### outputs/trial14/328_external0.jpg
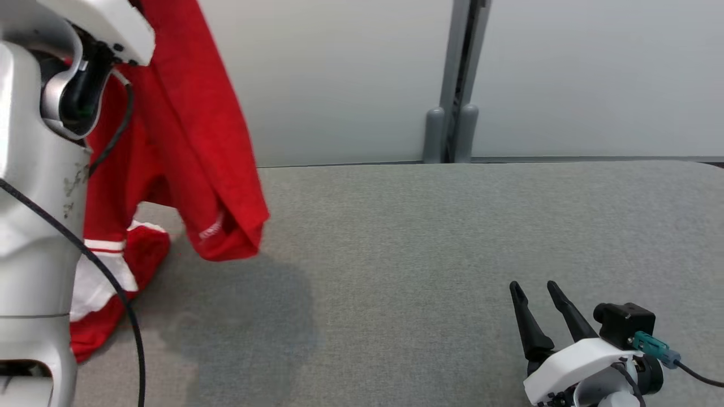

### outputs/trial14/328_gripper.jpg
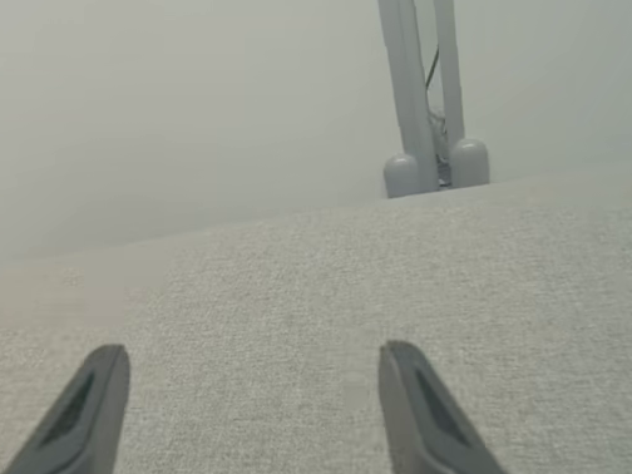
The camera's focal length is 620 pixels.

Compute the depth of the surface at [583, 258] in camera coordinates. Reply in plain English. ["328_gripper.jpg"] Around 11.4 inches.
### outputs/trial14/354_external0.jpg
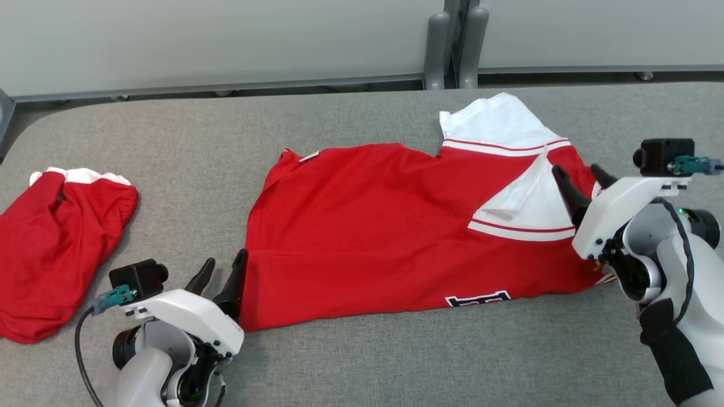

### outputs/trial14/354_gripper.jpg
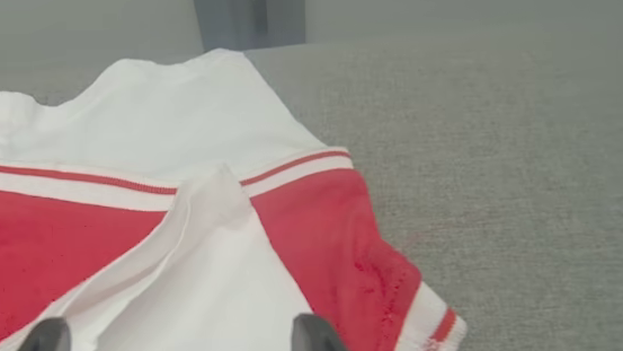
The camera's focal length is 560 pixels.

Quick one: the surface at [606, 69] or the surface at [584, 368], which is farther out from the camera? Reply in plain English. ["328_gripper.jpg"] The surface at [606, 69] is the more distant one.
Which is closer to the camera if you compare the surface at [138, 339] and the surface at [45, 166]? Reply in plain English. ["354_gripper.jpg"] It looks like the surface at [138, 339] is nearer.
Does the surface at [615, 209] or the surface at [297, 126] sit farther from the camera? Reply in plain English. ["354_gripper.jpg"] The surface at [297, 126] lies farther out.
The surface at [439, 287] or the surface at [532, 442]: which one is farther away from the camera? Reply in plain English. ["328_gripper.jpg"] The farther one is the surface at [439, 287].
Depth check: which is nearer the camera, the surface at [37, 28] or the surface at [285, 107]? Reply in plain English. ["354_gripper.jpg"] The surface at [285, 107] sits closer.
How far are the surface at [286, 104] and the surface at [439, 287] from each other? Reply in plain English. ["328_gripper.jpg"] About 17.7 inches apart.
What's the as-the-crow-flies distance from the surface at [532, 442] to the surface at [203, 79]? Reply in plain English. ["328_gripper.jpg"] About 22.6 inches.
